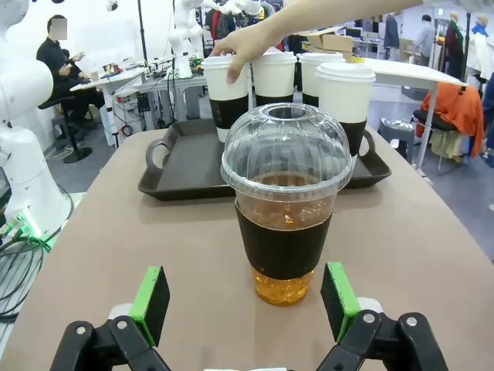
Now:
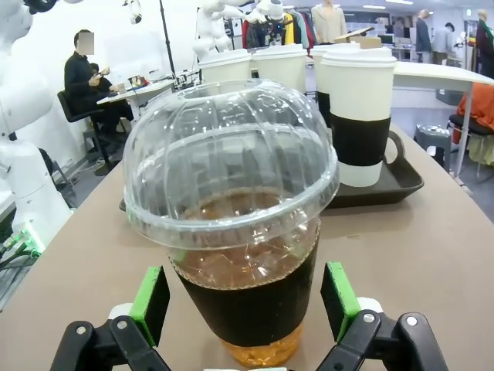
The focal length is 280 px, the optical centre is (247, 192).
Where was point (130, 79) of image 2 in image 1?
[104, 66]
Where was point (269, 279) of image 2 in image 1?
[313, 224]
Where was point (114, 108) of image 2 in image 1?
[85, 95]
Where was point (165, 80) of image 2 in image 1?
[137, 68]
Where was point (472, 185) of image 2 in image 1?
[433, 176]
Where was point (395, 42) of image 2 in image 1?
[363, 35]
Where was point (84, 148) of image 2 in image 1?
[52, 136]
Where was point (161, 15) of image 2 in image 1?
[137, 4]
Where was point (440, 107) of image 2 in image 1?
[405, 102]
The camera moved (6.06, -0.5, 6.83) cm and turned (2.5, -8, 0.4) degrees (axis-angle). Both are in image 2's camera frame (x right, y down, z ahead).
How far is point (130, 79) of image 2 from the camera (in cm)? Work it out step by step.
In image 1: (104, 66)
Lens distortion: too large to triangulate
Depth ≈ 187.4 cm
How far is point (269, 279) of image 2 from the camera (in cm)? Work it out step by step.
In image 1: (313, 224)
Lens distortion: small
Without the rotation = (313, 224) rotated by (-2.5, 8, -0.4) degrees = (357, 238)
Parallax in x = 357 - 269 = 88 px
Pixels from centre = 357 - 247 = 110 px
Depth = (focal length × move right - pixels from centre × move ahead) / parallax = (280 × 6.06 - 110 × 6.83) / 88 = (1696.8 - 751.3) / 88 = 945.5 / 88 = 10.7 cm
